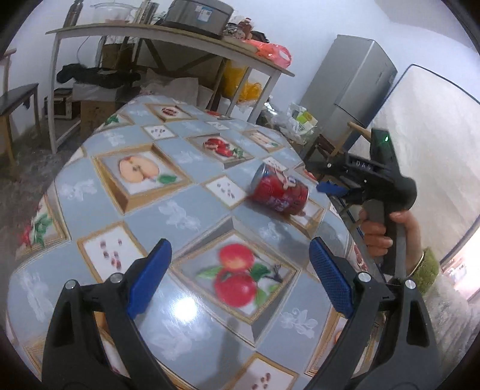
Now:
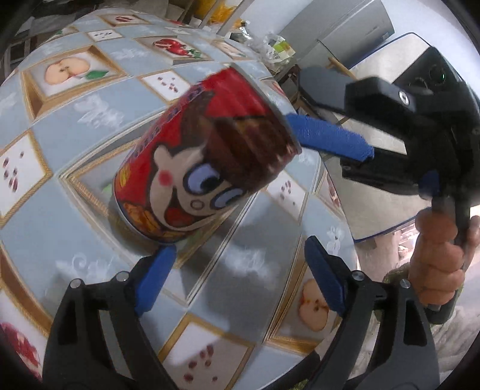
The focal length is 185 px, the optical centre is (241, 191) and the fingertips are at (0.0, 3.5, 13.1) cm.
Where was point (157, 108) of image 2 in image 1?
[223, 214]
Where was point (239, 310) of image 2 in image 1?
[289, 351]
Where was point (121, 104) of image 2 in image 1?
[196, 211]
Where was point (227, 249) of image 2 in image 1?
[281, 312]
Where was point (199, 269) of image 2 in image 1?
[263, 325]
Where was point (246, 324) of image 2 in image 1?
[293, 360]
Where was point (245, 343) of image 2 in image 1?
[292, 374]
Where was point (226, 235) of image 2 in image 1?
[280, 302]
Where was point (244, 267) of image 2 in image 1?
[292, 323]
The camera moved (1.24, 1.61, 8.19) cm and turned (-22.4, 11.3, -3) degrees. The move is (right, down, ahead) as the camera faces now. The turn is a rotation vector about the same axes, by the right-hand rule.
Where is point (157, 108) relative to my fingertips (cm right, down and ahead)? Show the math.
Match in image 1: (223, 214)
Lens distortion: too large to triangulate
Depth ≈ 16.7 cm
Right of the camera ≈ -8.9 cm
Down from the camera ≈ -8.7 cm
From the fingertips = (right, down, depth) − fingertips = (-8.9, -8.7, 16.7) − (0.0, 3.5, 13.1) = (-8.9, -12.2, 3.6) cm
Would the fingertips close on that exact spot? no
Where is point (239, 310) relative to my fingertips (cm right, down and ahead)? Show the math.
Match in image 1: (289, 351)
Lens distortion: too large to triangulate
Depth ≈ 12.4 cm
Right of the camera ≈ -0.1 cm
Down from the camera ≈ 9.5 cm
From the fingertips = (right, down, depth) − fingertips = (-0.1, 9.5, 12.4) − (0.0, 3.5, 13.1) = (-0.1, 6.0, -0.7) cm
Would the fingertips close on that exact spot? no
